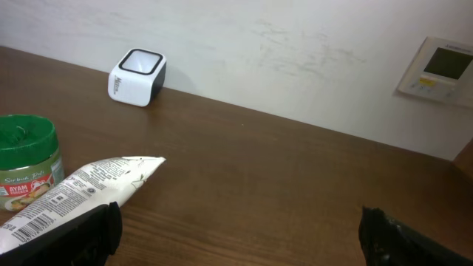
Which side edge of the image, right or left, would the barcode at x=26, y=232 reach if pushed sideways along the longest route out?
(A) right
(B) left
A
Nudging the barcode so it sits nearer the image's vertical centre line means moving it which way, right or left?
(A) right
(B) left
A
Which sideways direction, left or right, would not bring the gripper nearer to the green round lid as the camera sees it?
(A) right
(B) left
A
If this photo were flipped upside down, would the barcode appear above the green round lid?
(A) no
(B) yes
B
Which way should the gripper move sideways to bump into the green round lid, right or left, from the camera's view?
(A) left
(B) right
A
